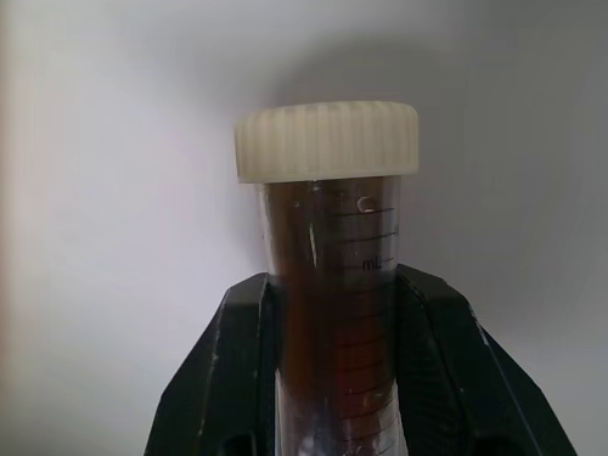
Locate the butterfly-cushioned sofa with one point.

No butterfly-cushioned sofa visible

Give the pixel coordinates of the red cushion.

Red cushion not found

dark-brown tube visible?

Yes

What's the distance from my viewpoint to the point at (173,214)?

11.6cm

